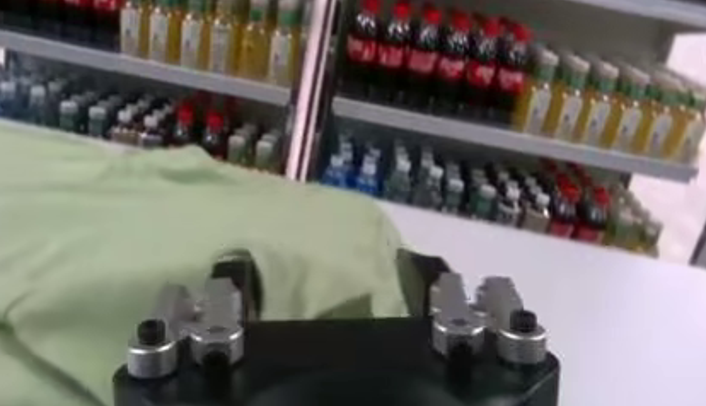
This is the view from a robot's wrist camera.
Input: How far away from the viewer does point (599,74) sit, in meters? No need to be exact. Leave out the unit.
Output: 1.3
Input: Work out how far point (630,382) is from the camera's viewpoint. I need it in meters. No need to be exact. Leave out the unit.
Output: 0.4
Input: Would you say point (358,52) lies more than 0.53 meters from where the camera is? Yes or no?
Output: yes
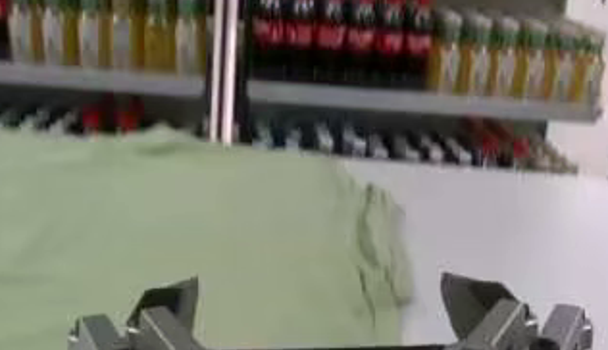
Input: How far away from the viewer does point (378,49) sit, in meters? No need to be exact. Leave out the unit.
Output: 1.5
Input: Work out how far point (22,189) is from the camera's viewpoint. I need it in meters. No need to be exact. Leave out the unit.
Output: 0.6
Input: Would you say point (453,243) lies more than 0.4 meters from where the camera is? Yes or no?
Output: yes
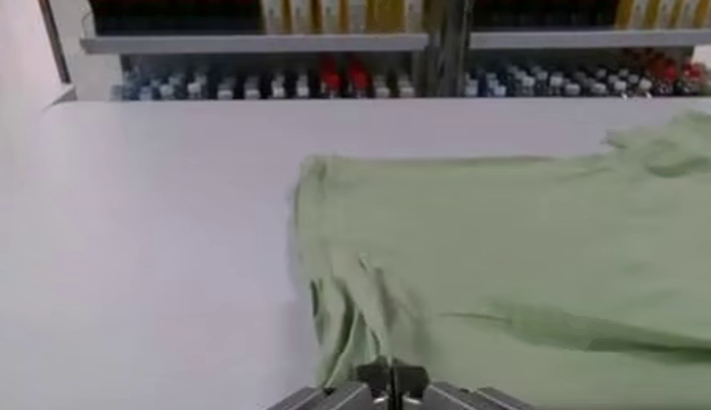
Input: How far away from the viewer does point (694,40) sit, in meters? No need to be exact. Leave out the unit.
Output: 1.5
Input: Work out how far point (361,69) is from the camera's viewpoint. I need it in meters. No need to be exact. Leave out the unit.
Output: 1.6
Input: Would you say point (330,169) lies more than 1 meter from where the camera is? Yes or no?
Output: no
